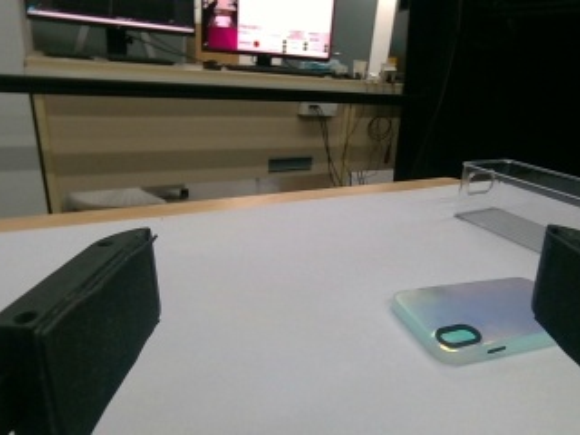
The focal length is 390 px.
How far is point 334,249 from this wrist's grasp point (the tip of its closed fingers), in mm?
290

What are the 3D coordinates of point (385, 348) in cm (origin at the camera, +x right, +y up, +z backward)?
(6.4, -8.8, -26.1)

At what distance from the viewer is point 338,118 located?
1711mm

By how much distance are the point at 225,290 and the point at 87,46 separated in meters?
1.953

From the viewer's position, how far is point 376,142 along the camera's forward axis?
6.077ft

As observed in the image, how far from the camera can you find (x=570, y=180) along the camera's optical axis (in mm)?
465

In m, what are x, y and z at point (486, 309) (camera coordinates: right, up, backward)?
(0.152, -0.071, -0.298)

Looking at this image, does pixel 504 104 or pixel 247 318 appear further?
pixel 504 104

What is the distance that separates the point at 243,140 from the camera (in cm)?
157.2

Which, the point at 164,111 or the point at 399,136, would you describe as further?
the point at 399,136

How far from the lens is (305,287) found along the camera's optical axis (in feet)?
1.079

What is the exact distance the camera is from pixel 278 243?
1.325 ft

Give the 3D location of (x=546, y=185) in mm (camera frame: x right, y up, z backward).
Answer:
(325, 40, -484)

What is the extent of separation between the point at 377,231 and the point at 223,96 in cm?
85.5

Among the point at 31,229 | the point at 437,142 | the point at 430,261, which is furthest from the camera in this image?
the point at 437,142

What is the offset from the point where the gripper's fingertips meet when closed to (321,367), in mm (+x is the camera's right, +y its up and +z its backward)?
(6, -85, -128)

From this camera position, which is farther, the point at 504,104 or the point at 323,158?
the point at 323,158

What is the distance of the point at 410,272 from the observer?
363mm

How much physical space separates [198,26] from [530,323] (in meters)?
1.822

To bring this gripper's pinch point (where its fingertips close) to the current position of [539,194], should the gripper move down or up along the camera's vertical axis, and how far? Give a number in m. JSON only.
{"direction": "up", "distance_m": 0.034}

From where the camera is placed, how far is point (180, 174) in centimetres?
152.0

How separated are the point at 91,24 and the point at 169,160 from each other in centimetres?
61.9

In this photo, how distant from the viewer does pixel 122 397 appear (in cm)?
21.2

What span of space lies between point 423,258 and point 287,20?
1.699 metres

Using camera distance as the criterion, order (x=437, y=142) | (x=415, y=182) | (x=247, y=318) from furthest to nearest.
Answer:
(x=437, y=142) → (x=415, y=182) → (x=247, y=318)

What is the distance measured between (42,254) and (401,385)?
31.4cm

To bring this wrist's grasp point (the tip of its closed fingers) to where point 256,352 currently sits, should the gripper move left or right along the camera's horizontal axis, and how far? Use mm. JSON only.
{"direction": "left", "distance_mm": 35}
